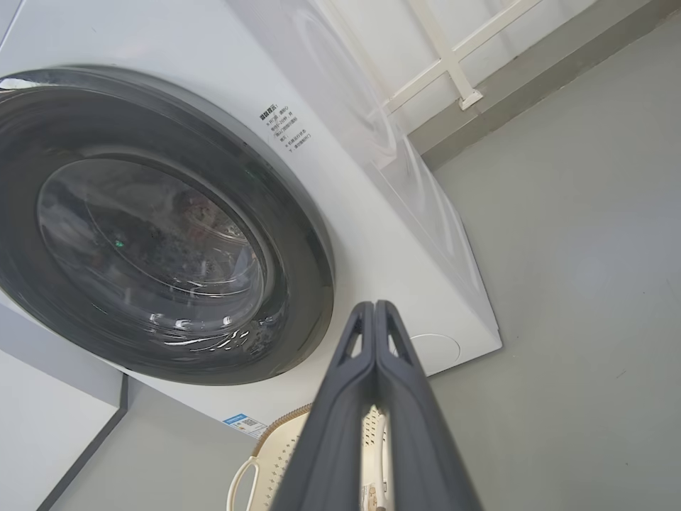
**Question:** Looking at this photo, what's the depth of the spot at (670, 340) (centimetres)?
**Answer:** 37.8

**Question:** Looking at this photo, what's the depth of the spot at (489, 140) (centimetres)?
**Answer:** 102.7

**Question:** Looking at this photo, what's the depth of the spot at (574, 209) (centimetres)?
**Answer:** 62.1

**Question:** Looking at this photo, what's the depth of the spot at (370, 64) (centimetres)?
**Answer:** 102.3

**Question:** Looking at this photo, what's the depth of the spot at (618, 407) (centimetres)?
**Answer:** 37.3

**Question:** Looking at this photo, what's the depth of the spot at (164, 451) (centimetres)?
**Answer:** 107.5

